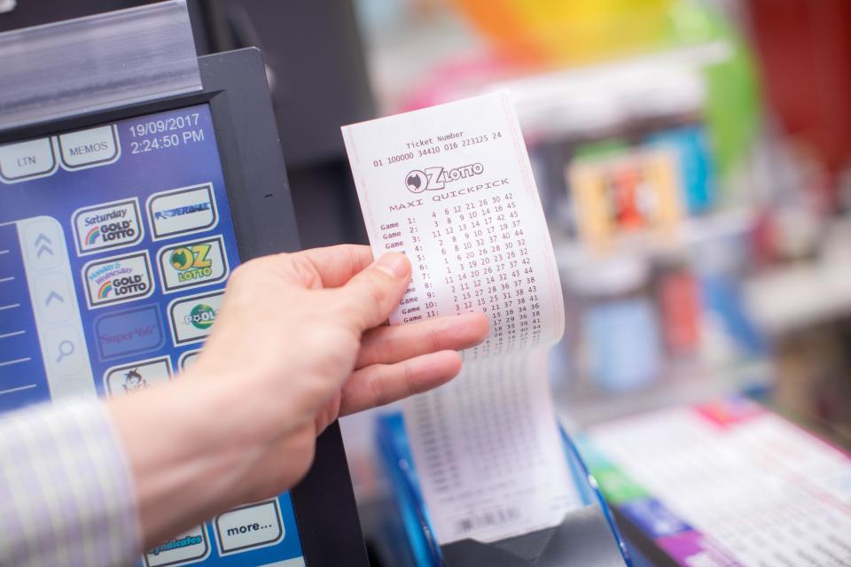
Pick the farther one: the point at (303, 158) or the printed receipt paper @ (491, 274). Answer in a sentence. Ranking the point at (303, 158) and the printed receipt paper @ (491, 274) by depth, the farther comes out as the point at (303, 158).
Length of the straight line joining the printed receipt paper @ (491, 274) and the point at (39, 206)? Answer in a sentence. The printed receipt paper @ (491, 274) and the point at (39, 206) are 21.1 cm apart.
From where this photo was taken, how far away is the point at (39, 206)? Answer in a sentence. The range from the camera to the point at (39, 206) is 48.3 cm.
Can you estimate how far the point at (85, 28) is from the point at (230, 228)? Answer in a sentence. The vector from the point at (230, 228) to the point at (85, 28) has a length of 11.3 cm.
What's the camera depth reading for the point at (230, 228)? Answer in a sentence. By my estimate, the point at (230, 228) is 48.7 cm from the camera.
